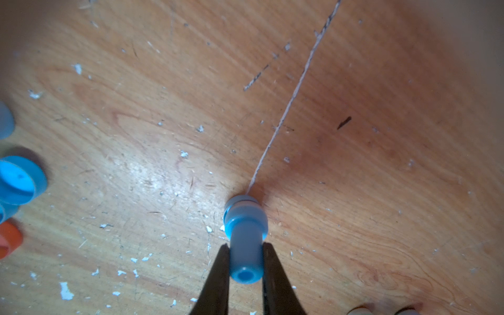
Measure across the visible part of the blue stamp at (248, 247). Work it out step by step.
Actual size ≈ 4.7 cm
Endpoints: (242, 194), (253, 282)
Size in pixels = sqrt((253 - 242)^2 + (282 - 194)^2) = 89 px
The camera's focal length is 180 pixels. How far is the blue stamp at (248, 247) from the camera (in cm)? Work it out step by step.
Distance = focal length * actual size / size in pixels = 180 * 4.7 / 89 = 9.5 cm
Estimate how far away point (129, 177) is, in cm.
11.0
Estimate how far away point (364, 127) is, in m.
0.107
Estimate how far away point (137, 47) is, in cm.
8.7
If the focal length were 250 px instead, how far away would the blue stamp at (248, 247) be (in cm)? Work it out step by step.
Distance = focal length * actual size / size in pixels = 250 * 4.7 / 89 = 13.2 cm
